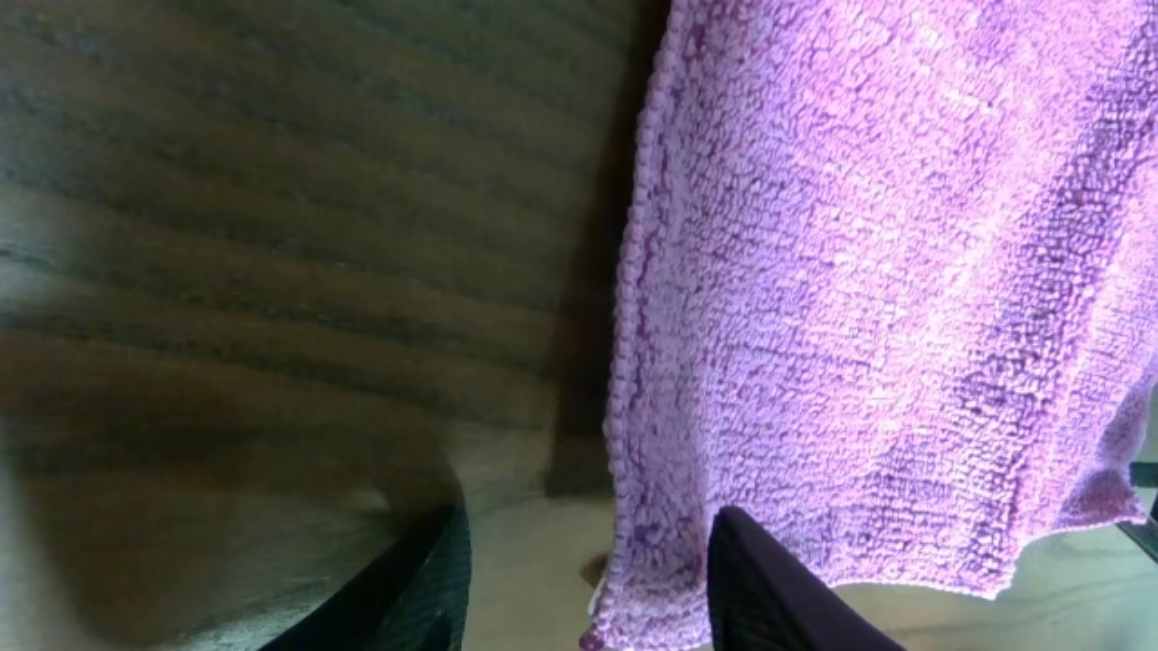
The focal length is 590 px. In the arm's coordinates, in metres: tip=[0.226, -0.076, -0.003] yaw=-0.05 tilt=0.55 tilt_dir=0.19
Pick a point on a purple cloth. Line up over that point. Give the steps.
Purple cloth: pixel (887, 328)
Going straight down, the gripper lands at: (578, 533)
Error right in the image ≈ 0.081 m
Error up in the image ≈ 0.020 m
Image right, in the arm's axes = (cos(yaw), sin(yaw)) = (cos(-0.05), sin(-0.05)) = (0.999, -0.050)
Image up, in the arm's axes = (-sin(yaw), cos(yaw)) = (0.050, 0.999)
Move = error right * image right + error up * image up = 0.081 * (0.999, -0.050) + 0.020 * (0.050, 0.999) = (0.082, 0.016) m
Goal = tip + move = (0.226, -0.076) + (0.082, 0.016) = (0.308, -0.060) m
Distance to move = sqrt(0.082^2 + 0.016^2) = 0.084 m
Already lined up (within 0.02 m)? 0.084 >= 0.02, so no
